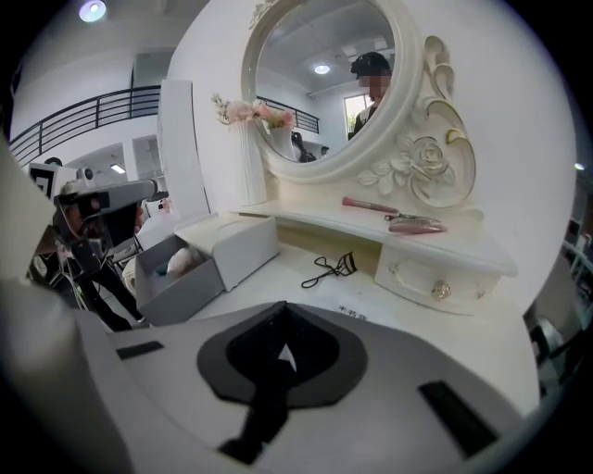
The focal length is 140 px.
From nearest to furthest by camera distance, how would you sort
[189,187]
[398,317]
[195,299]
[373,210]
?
[398,317] < [195,299] < [373,210] < [189,187]

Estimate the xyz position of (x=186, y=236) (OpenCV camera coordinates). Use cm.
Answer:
(-22.3, 0.1, 26.2)

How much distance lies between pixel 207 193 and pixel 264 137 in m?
0.860

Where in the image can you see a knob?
(436,289)

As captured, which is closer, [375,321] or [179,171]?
[375,321]

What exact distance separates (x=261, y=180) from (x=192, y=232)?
0.748 feet

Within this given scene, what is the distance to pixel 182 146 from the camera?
2.611ft

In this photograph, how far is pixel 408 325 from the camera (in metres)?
0.121

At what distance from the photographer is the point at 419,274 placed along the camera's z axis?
0.133 metres

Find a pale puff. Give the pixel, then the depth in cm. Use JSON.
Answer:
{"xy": [187, 261], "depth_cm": 25.1}

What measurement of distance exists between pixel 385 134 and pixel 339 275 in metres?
0.253

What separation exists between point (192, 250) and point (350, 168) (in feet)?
1.200

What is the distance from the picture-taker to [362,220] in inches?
7.47

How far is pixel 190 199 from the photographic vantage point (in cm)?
95.8

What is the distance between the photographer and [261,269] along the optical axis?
254 millimetres

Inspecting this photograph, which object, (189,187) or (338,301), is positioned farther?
(189,187)

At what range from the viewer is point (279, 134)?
0.402m

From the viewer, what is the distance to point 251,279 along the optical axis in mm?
232

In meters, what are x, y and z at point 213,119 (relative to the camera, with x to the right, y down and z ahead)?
(-0.409, -0.620, 0.562)
